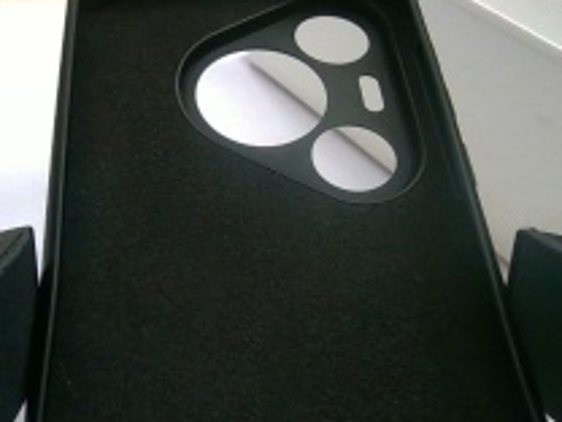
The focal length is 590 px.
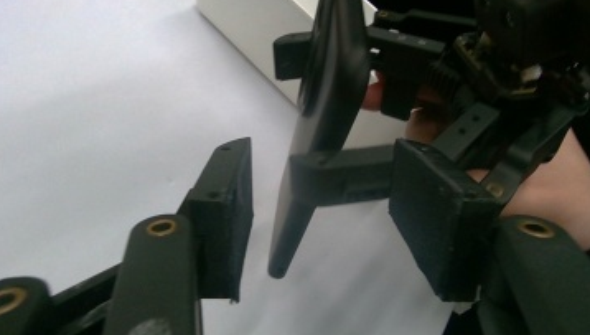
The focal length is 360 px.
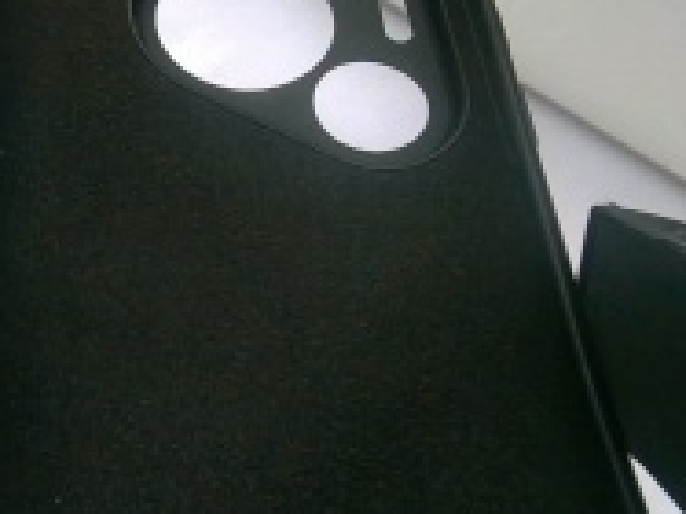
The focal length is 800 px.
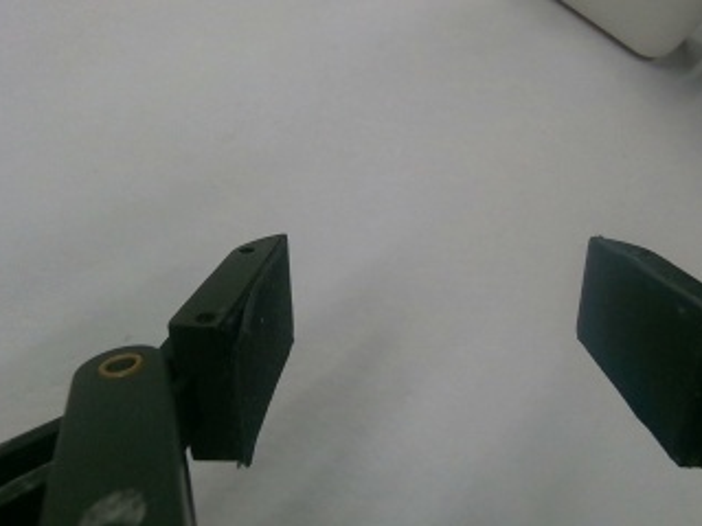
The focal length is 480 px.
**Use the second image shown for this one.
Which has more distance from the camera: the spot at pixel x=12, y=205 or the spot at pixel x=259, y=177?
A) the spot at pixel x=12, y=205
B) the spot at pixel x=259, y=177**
B

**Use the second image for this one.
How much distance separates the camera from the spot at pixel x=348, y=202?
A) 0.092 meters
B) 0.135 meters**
B

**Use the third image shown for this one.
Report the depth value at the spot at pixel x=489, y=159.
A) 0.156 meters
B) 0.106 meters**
B

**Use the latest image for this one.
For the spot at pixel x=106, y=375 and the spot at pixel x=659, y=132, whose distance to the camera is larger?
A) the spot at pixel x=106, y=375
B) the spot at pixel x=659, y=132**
B

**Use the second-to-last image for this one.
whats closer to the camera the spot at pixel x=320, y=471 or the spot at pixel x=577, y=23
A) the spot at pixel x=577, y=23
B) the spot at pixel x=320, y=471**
B

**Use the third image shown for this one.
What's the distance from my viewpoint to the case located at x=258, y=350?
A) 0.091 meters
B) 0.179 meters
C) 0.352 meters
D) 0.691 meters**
A

